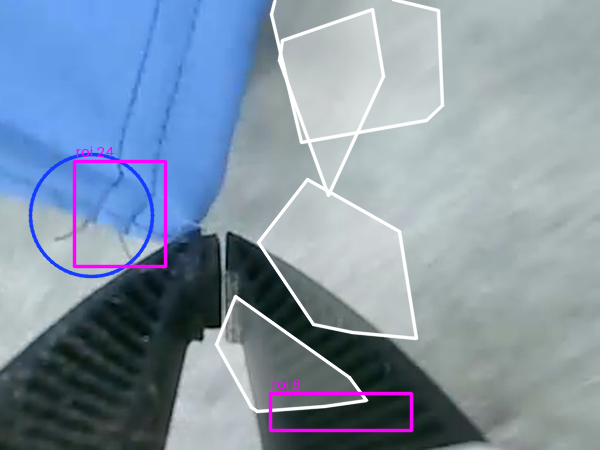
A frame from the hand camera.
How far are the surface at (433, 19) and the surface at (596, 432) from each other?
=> About 15.2 cm.
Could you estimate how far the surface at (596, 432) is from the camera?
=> About 24.5 cm.
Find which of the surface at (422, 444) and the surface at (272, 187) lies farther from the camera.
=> The surface at (272, 187).
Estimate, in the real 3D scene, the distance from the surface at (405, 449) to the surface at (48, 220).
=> About 14.0 cm.
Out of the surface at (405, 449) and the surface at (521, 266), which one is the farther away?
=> The surface at (521, 266).
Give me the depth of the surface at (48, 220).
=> About 19.6 cm.
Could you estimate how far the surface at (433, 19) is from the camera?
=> About 17.3 cm.
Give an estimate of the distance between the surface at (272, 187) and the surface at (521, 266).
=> About 7.7 cm.
